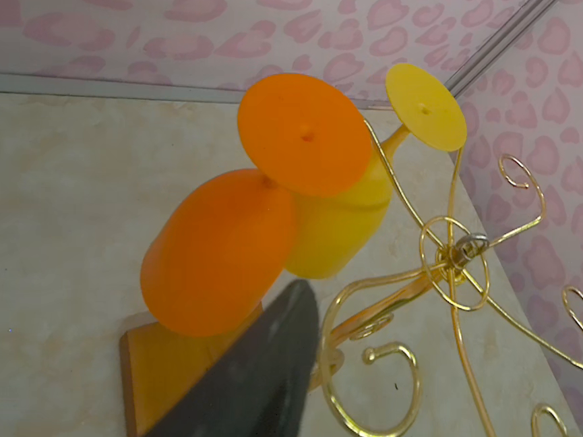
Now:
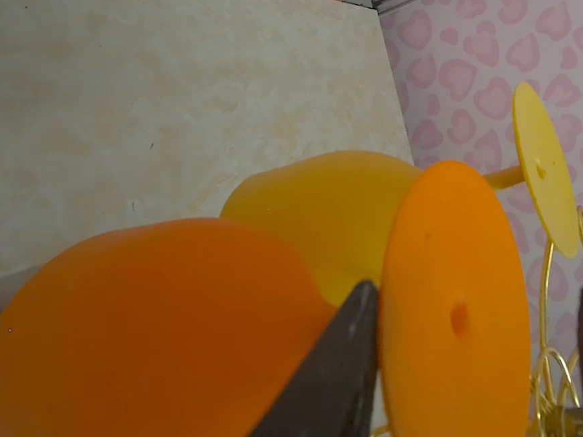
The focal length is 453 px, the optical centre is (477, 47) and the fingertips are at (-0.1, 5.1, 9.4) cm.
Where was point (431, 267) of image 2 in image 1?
[278, 109]
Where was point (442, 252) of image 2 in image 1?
[289, 107]
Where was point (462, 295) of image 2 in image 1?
[309, 127]
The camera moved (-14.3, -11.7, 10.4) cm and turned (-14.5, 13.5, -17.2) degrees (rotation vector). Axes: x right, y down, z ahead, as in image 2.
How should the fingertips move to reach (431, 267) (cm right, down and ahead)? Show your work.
Match in image 1: (278, 109)
Lens distortion: small
Corrected for the turn = (278, 109) rotated by (14.5, -13.5, 17.2) degrees = (136, -95)
Shift in y = -95 - 267 = -362 px
Pixels from centre = -95 - 47 = -142 px
Depth = (focal length * move down - pixels from centre * move ahead) / shift = (453 * (-11.7) - (-142) * 10.4) / (-362) = (-5300.1 - (-1476.8)) / (-362) = -3823.3 / (-362) = 10.6 cm
Right of the camera: about -1.1 cm
Down from the camera: about 4.8 cm
From the fingertips = (right, down, depth) - fingertips = (-1.1, 4.8, 10.6) - (-0.1, 5.1, 9.4) = (-1.0, -0.3, 1.2) cm
Is that point where the fingertips would close? maybe
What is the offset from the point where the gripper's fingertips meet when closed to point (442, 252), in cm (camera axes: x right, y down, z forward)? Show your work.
Match in image 1: (289, 107)
Lens distortion: small
Corrected for the turn = (289, 107) rotated by (14.5, -13.5, 17.2) degrees = (151, -93)
Shift in y = -93 - 252 = -345 px
Pixels from centre = -93 - 47 = -140 px
Depth = (focal length * move down - pixels from centre * move ahead) / shift = (453 * (-11.7) - (-140) * 10.4) / (-345) = (-5300.1 - (-1456)) / (-345) = -3844.1 / (-345) = 11.1 cm
Right of the camera: about -0.8 cm
Down from the camera: about 4.7 cm
From the fingertips = (right, down, depth) - fingertips = (-0.8, 4.7, 11.1) - (-0.1, 5.1, 9.4) = (-0.7, -0.4, 1.7) cm
Is that point where the fingertips would close? no
